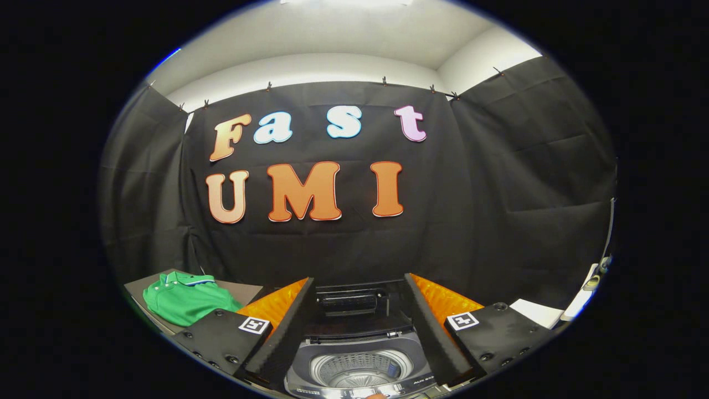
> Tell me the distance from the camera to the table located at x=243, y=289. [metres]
0.363 metres.
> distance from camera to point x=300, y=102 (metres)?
Looks like 0.899 metres.
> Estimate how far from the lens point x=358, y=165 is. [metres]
0.932 metres or so.
